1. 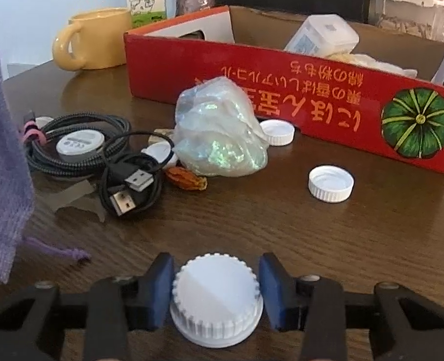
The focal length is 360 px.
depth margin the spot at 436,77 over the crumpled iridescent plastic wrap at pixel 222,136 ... 17.5cm
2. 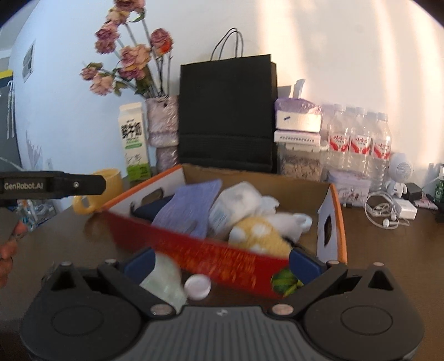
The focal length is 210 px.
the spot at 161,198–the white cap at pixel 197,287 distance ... 22.7cm
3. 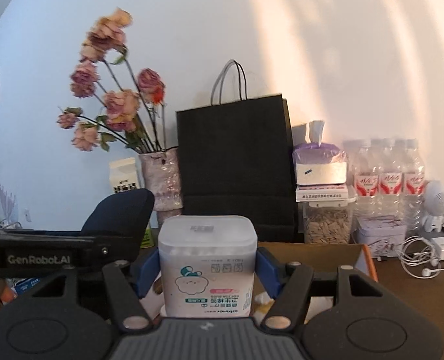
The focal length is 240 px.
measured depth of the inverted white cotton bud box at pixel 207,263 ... 11.5cm
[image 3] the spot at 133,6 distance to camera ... 62.1cm
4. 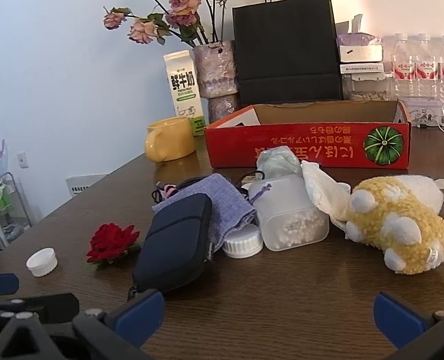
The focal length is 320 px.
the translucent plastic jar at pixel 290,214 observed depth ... 28.4cm
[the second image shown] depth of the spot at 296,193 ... 38.0cm
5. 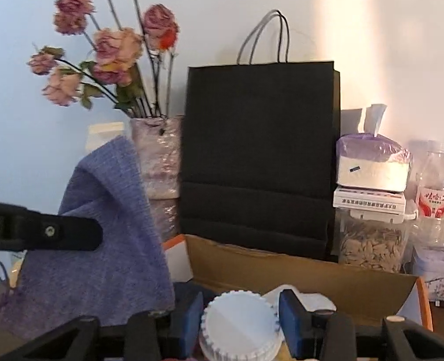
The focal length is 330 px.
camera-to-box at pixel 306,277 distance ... 39.0cm
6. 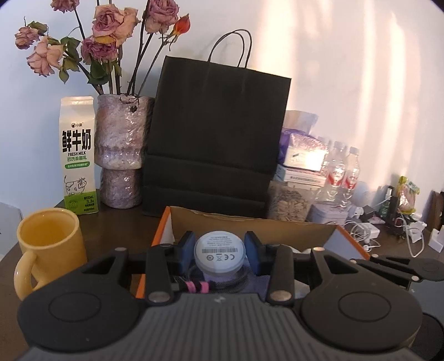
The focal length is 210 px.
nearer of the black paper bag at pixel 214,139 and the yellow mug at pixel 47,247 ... the yellow mug
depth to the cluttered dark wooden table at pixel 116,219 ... 37.7cm
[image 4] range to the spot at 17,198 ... 169.5cm
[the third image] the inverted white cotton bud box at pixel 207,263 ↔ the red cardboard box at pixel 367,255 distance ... 30.2cm
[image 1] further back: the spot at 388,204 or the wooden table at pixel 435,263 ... the spot at 388,204
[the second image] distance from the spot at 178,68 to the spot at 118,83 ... 20.1cm
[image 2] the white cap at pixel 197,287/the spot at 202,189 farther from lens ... the spot at 202,189
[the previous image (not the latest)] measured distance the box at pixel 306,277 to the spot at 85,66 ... 54.6cm
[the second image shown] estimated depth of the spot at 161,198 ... 40.3cm
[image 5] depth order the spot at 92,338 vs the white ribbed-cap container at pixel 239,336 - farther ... the white ribbed-cap container at pixel 239,336
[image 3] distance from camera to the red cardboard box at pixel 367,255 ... 30.4cm
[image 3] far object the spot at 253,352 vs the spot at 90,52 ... the spot at 90,52
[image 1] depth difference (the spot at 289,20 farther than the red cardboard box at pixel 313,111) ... 18.4cm
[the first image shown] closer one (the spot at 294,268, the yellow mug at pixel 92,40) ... the spot at 294,268
